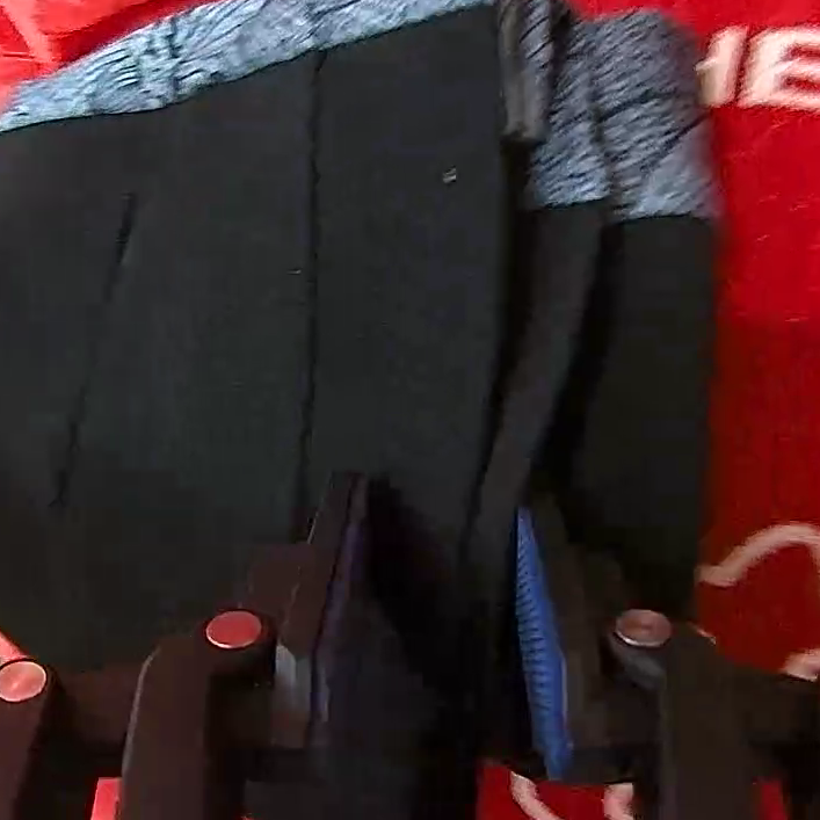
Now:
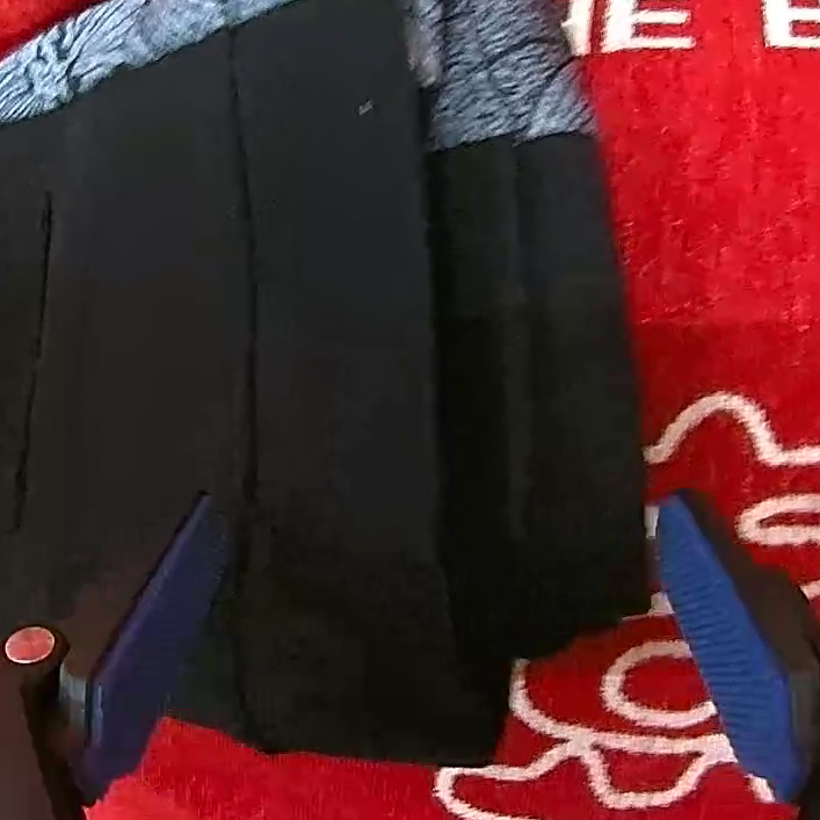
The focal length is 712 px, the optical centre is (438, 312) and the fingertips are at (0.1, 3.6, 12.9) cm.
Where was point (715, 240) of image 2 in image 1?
out of view
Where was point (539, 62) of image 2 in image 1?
[660, 122]
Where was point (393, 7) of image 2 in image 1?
[494, 50]
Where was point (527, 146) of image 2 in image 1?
[626, 226]
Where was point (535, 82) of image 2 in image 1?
[651, 148]
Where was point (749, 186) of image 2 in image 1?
out of view
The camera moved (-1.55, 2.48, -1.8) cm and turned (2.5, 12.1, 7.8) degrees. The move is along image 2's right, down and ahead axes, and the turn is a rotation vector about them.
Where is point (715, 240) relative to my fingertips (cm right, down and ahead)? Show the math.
Match in image 1: out of view, so can't triangulate
Depth by eye ≈ 18.8 cm
Right of the camera ≈ 7.7 cm
Down from the camera ≈ -2.0 cm
From the fingertips = (right, down, depth) - fingertips = (7.7, -2.0, 18.8) - (0.1, 3.6, 12.9) = (7.6, -5.6, 5.9) cm
Between the fingers? no
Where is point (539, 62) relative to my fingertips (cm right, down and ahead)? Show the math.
Match in image 1: (660, 122)
Lens distortion: significant, but it mostly cancels in the depth
Without the rotation = (660, 122) rotated by (-2.5, -12.1, -7.8) degrees = (478, 144)
Disparity in y = 144 - 62 = 82 px
Pixels from centre = 144 - 312 = -168 px
Depth = (focal length * move down - pixels from centre * move ahead) / disparity = (712 * 2.48 - (-168) * (-1.8)) / 82 = (1765.76 - 302.4) / 82 = 1463.36 / 82 = 17.8 cm
Right of the camera ≈ 2.7 cm
Down from the camera ≈ -6.6 cm
From the fingertips = (right, down, depth) - fingertips = (2.7, -6.6, 17.8) - (0.1, 3.6, 12.9) = (2.6, -10.2, 4.9) cm
Between the fingers? no
